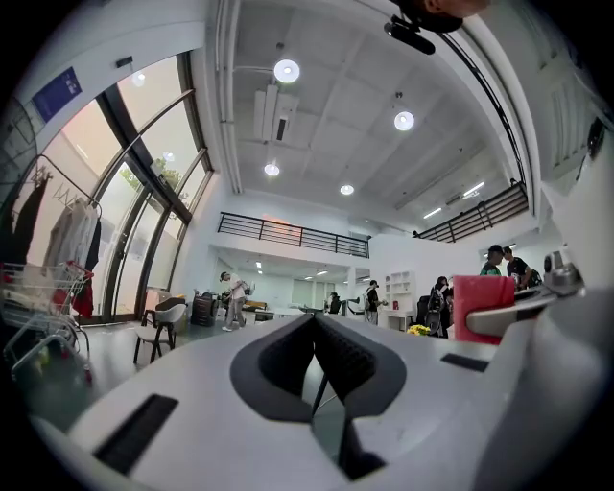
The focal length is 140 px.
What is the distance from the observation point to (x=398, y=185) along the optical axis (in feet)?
17.539

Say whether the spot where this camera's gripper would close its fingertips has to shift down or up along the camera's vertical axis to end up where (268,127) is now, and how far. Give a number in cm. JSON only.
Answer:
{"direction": "up", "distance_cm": 321.1}

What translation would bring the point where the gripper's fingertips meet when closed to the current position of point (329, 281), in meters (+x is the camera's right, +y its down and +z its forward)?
(0.848, 1.648, 6.391)

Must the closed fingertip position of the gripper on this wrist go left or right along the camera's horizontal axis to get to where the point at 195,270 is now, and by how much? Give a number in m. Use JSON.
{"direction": "left", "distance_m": 3.209}

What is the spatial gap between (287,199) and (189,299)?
4688 millimetres

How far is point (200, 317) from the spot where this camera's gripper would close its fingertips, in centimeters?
430.1

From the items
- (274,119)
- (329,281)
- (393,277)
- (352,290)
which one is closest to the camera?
(274,119)

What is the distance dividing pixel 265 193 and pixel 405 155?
17.595 feet

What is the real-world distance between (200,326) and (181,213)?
2.798 meters

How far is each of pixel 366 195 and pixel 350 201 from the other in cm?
91.3

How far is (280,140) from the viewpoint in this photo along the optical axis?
3.226 m

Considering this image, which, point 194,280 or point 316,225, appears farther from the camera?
point 316,225

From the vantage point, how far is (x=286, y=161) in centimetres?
484.8

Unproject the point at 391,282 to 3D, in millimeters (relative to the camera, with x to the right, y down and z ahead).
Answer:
(2604, 1227, 4248)

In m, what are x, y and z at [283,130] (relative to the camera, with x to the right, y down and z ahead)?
(-0.654, -2.725, 2.934)

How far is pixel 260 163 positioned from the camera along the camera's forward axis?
15.456 ft

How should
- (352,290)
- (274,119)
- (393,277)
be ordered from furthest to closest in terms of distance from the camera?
(352,290) → (393,277) → (274,119)

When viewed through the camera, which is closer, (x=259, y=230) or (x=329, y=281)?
(x=259, y=230)

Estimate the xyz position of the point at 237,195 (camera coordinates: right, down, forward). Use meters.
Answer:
(-2.803, -1.887, 5.061)

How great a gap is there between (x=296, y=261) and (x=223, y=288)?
115.49 inches

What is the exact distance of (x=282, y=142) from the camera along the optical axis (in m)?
4.166

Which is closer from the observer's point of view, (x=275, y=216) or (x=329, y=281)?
(x=275, y=216)

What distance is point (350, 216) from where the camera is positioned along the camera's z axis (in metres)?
6.179

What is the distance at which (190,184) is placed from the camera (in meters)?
3.012

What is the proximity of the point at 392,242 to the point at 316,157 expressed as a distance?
155.64 inches

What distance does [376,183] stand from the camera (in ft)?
18.052

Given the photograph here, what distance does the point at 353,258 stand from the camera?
5.412 metres
